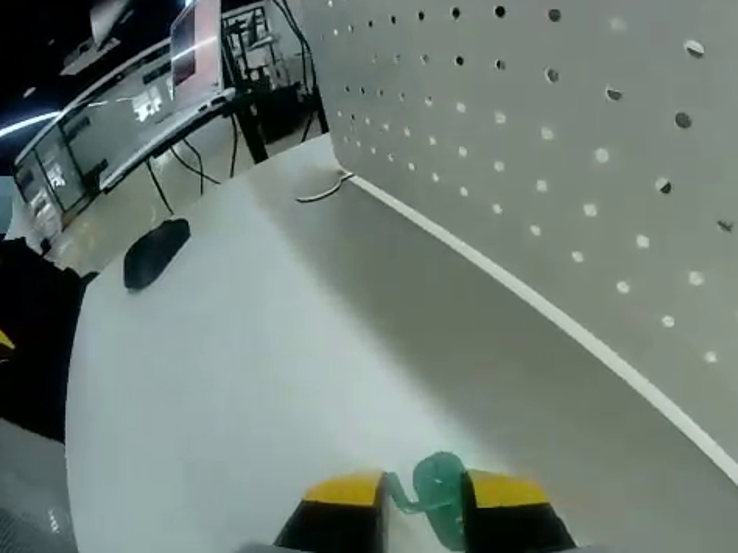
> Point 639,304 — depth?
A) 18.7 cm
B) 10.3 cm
B
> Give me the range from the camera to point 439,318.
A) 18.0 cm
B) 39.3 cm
A
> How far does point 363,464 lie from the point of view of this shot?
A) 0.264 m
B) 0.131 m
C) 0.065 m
B
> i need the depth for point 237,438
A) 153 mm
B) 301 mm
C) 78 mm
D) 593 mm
A
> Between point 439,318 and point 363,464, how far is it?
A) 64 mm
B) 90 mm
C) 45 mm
B
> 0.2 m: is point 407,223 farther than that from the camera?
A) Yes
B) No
A
